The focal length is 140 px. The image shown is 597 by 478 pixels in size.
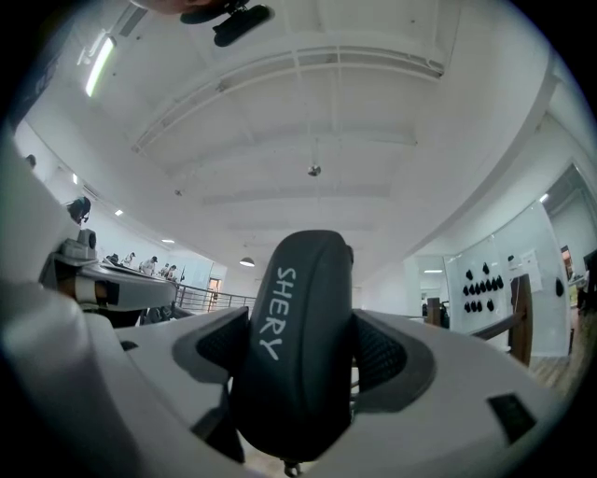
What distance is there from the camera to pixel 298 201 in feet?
12.752

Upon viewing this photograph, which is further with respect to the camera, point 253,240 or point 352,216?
point 253,240

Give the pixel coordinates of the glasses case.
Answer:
(293, 346)

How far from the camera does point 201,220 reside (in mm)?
4490

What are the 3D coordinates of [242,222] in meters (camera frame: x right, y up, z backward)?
(-2.270, 0.674, -5.145)

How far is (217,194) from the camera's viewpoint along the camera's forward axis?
12.638 ft

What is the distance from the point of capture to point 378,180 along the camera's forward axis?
2.883 m

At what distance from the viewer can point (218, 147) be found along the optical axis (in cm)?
240.4

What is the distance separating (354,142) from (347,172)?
2.577 ft

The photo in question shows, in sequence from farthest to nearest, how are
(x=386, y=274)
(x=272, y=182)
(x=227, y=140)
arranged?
(x=386, y=274)
(x=272, y=182)
(x=227, y=140)

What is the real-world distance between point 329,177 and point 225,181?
2.725m

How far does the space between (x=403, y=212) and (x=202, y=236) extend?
6.277m

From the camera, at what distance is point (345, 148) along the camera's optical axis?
233.6cm

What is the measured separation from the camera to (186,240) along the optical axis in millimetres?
4184

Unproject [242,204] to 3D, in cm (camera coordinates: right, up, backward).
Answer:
(-186.6, 111.6, -418.0)

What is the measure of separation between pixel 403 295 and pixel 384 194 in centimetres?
256.8

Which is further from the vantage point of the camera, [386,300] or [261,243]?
[261,243]

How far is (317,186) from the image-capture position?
3.170 m
